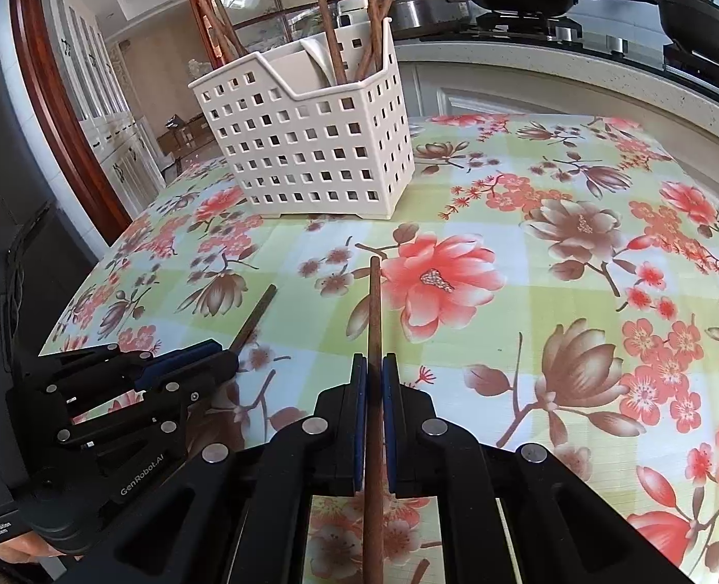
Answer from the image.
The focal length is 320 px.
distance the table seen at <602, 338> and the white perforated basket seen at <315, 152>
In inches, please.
9 in

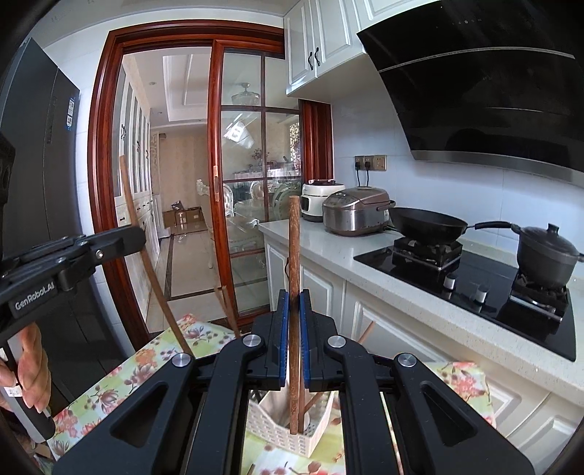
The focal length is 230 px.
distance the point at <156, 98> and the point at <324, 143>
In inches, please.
114 in

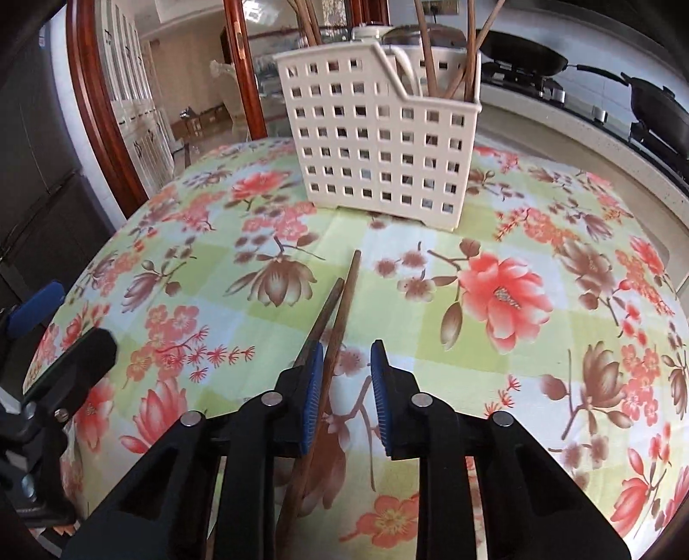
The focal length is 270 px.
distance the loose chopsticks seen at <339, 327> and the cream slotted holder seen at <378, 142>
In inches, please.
5 in

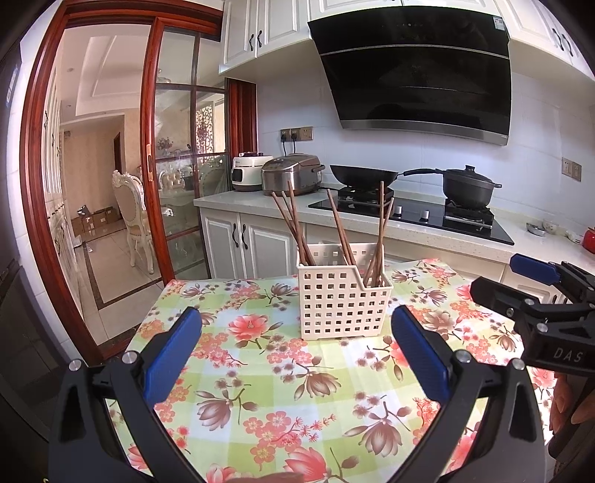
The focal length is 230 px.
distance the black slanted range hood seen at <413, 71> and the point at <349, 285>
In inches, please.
39 in

